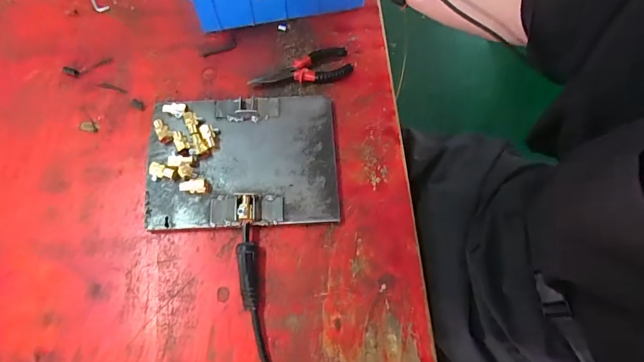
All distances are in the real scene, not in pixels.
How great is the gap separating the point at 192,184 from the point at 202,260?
0.330ft

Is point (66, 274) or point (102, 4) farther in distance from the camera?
point (102, 4)

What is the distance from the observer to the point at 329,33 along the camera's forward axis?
0.628m

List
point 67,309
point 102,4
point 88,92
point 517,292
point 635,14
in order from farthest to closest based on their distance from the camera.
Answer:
point 102,4 → point 88,92 → point 67,309 → point 517,292 → point 635,14

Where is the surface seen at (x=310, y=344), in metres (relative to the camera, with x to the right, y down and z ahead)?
(-0.014, 0.198, 0.452)

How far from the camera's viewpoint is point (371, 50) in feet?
2.017

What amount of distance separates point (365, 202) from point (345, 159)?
0.230ft

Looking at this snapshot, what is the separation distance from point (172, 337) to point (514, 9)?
22.30 inches

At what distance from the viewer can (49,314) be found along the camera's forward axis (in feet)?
1.514

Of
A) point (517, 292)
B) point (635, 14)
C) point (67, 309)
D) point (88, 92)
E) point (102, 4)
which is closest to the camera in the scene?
point (635, 14)

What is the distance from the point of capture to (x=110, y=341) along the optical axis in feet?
1.475

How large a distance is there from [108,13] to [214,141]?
1.068ft

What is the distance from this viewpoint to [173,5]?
0.630 metres

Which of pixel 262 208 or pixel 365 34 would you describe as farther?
pixel 365 34

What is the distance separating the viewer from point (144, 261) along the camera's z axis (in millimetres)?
484

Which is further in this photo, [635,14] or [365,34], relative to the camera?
[365,34]

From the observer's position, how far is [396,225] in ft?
1.650

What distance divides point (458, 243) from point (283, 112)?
304mm

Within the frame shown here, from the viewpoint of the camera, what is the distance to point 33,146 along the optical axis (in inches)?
21.35

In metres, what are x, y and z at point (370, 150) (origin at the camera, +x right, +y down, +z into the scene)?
(0.071, -0.044, 0.548)

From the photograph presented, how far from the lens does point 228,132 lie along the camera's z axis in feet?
1.752

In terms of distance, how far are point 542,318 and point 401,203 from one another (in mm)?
206

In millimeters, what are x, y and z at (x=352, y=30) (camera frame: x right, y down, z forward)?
(51, -251, 623)
